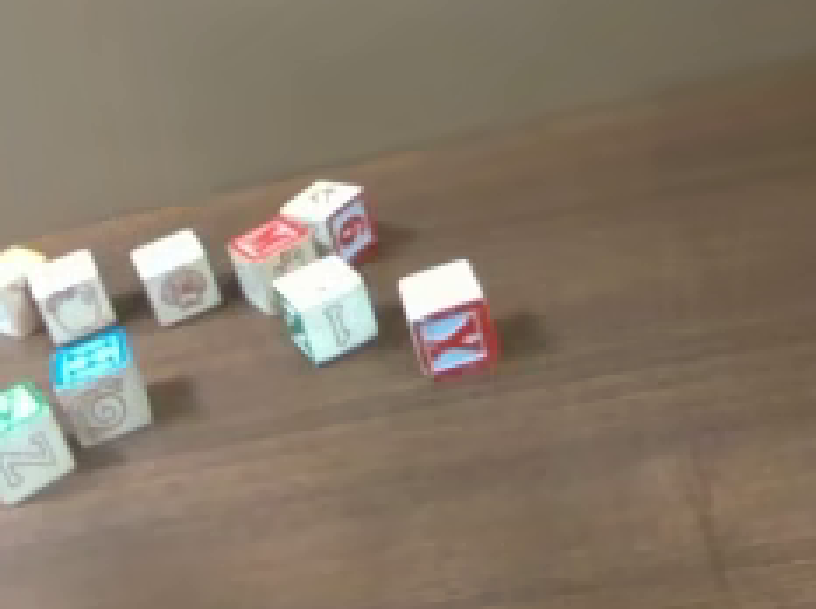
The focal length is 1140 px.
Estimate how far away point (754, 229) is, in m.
0.481
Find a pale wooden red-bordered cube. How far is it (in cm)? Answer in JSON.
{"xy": [446, 306], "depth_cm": 43.1}
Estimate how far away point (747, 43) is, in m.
0.628
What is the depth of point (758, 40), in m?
0.628
